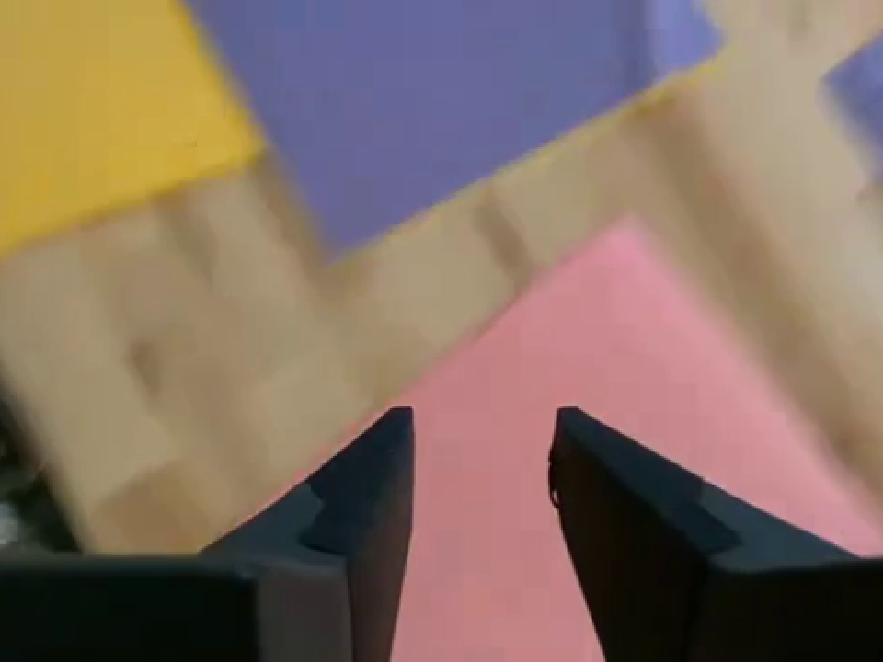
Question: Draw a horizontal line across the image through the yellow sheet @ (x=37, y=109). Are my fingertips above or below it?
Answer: below

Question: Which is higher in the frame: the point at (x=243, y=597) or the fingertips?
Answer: the fingertips

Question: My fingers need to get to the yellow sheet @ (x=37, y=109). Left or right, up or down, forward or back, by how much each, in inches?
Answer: left: 7.8, then up: 2.2, then forward: 7.9

